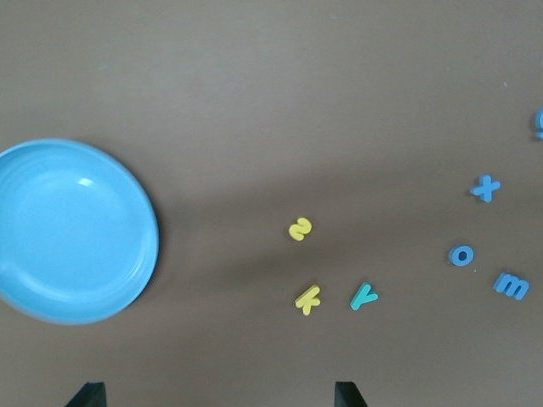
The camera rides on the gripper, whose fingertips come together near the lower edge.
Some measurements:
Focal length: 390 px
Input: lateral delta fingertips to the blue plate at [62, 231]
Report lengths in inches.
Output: left by 7.5
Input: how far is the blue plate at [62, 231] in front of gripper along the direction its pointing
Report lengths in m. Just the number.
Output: 0.262
